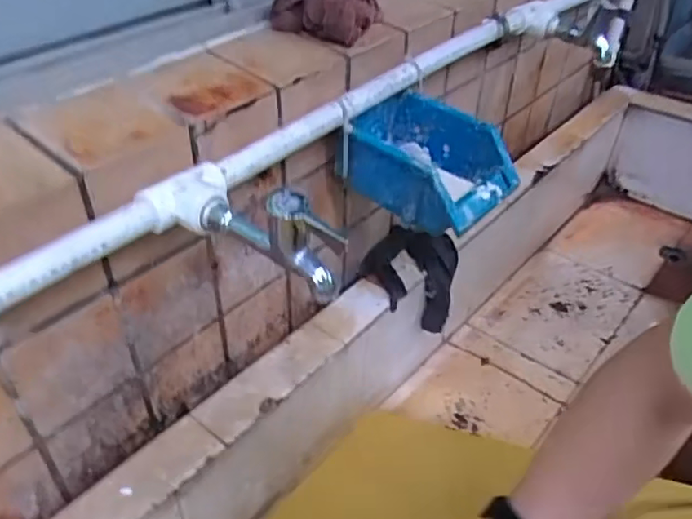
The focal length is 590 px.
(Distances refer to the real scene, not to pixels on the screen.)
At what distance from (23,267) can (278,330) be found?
0.361 m

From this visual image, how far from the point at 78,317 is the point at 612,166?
46.45 inches

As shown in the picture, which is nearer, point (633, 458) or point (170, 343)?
point (633, 458)

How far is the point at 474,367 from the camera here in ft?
3.017

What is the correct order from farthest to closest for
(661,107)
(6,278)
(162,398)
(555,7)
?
(661,107) > (555,7) > (162,398) > (6,278)

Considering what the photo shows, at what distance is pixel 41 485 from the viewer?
19.45 inches

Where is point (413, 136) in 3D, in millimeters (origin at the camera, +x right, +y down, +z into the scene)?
(75, -140, 720)

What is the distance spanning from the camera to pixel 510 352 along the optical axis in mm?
954

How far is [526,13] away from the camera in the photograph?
857mm

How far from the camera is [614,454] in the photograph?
0.436 metres

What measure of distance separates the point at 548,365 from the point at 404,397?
245mm

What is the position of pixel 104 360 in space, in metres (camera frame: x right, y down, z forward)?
(-0.214, 0.090, 0.504)

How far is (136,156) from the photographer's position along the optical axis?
0.468 meters

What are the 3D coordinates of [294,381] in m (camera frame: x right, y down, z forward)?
(-0.057, 0.134, 0.632)

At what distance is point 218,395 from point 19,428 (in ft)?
0.649

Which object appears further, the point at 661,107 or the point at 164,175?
the point at 661,107

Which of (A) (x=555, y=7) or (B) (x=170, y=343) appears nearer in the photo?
(B) (x=170, y=343)

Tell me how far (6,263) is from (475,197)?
439 mm

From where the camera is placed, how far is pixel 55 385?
47.0cm

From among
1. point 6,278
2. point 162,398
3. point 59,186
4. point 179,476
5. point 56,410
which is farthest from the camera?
point 162,398

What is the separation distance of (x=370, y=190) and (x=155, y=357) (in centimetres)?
28.2

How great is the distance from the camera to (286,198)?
1.329ft

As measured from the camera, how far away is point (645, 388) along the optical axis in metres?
0.430
